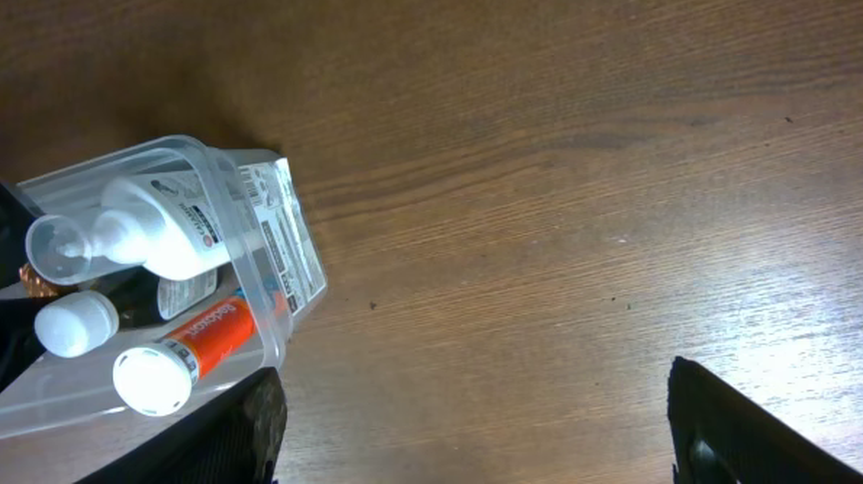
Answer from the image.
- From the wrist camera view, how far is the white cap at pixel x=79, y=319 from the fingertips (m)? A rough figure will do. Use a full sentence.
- The Euclidean distance from the gripper fingertips to the white cap at pixel x=79, y=319 is 0.23 m.
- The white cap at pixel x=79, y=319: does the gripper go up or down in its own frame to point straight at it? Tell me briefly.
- It's down.
